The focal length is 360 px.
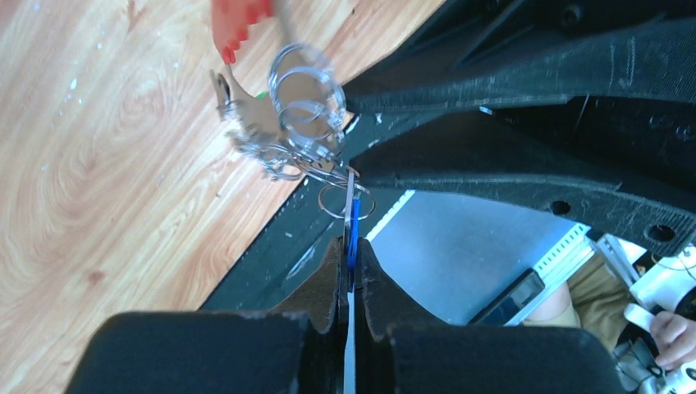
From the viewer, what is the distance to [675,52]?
0.295 ft

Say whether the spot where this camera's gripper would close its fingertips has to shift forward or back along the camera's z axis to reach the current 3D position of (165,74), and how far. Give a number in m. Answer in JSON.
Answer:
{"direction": "forward", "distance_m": 0.150}

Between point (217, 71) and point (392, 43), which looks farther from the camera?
point (392, 43)

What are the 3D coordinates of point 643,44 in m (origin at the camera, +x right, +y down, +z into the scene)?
(0.075, -0.040, 0.091)

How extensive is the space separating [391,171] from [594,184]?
7.1 cm

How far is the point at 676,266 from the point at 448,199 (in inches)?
24.13

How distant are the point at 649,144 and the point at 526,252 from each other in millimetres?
539

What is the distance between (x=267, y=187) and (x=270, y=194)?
0.010 m

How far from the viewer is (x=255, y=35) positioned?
30.9 centimetres

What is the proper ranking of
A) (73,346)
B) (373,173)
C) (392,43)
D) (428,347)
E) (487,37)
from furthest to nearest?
(73,346) → (392,43) → (373,173) → (487,37) → (428,347)

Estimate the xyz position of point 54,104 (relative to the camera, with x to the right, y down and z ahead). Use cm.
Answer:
(-24.2, -7.7, 28.3)

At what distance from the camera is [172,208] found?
0.361m

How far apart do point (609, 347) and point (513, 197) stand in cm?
103.6

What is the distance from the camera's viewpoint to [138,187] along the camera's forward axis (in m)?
0.338

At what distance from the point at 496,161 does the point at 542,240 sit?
1.824 feet

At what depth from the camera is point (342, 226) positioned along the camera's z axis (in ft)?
1.470

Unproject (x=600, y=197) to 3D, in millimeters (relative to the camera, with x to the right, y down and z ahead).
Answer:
(87, -1, 124)

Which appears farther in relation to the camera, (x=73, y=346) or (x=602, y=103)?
(x=73, y=346)

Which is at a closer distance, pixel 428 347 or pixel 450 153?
pixel 428 347

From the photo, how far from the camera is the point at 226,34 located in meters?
0.292

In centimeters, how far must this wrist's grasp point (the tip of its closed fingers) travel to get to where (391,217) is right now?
31.8

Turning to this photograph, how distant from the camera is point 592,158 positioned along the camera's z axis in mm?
132

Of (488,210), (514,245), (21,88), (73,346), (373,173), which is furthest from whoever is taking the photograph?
(514,245)

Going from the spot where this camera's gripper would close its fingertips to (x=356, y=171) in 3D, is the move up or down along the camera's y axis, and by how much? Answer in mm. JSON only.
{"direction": "up", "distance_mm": 28}

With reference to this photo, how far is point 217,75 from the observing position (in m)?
0.308

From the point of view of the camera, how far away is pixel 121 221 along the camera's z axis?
1.144 ft

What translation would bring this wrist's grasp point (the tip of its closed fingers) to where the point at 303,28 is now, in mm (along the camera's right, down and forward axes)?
(-45, -173, 170)
